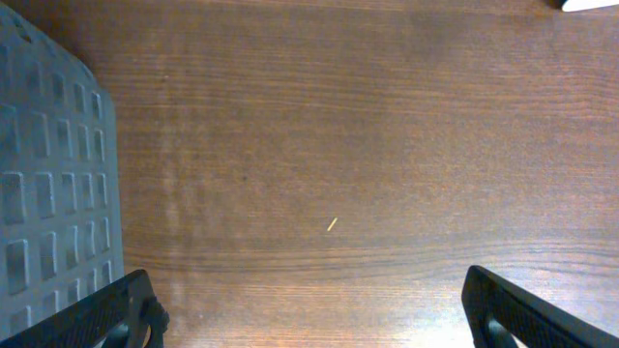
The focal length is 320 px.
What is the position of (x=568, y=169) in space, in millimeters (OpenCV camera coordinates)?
(270, -5, 326)

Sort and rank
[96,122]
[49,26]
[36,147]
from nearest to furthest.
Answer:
[36,147] → [96,122] → [49,26]

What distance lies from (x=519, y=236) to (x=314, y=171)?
0.734 ft

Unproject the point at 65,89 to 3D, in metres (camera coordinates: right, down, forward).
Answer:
(-0.184, -0.064, 0.232)

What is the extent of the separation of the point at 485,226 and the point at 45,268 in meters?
0.371

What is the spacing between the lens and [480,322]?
8.6 centimetres

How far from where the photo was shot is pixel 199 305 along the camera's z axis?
1.028 feet

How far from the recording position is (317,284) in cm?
31.7

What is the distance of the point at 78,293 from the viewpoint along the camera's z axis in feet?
0.762

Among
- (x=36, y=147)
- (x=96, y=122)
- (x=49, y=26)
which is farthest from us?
(x=49, y=26)

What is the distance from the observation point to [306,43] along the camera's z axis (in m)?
0.320

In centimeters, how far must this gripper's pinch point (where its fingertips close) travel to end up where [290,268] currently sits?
23.0

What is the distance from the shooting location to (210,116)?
1.037 ft

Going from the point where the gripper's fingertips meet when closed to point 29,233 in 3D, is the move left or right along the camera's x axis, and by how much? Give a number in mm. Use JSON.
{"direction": "left", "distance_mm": 168}

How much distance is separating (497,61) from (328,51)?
0.177 metres

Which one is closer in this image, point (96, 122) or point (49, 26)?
point (96, 122)

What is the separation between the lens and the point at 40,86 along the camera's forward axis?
0.204 m

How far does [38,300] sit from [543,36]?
0.487 m

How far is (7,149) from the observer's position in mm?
173

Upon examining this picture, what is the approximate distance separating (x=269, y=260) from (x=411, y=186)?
0.163 metres

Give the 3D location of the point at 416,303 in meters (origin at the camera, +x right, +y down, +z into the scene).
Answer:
(0.107, 0.131, 0.320)

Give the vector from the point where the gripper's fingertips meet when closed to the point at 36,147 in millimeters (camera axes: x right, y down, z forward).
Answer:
(-173, -51, 101)

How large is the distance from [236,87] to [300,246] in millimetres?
173

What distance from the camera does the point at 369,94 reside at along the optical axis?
1.053 ft

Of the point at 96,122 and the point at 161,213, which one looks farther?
the point at 161,213

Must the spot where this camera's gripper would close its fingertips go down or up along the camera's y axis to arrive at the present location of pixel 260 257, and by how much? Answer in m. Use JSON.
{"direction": "down", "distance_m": 0.050}
